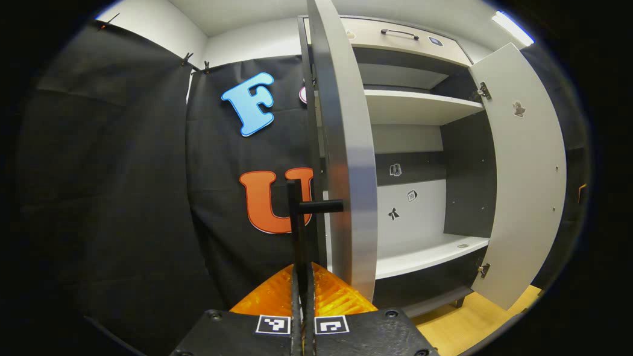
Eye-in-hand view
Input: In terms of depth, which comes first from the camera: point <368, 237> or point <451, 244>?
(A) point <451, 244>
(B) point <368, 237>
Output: B
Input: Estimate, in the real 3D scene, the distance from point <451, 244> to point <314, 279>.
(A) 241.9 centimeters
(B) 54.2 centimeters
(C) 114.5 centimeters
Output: B
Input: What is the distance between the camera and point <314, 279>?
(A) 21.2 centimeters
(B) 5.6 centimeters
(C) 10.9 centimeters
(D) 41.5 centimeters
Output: C
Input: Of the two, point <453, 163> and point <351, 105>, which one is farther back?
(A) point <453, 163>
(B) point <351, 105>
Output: A
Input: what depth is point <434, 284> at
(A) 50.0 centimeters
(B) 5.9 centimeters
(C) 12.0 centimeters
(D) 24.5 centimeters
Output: A
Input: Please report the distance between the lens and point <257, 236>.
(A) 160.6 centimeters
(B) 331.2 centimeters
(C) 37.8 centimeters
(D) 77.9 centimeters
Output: D
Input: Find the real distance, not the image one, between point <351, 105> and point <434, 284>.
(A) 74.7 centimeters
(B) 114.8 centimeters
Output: A
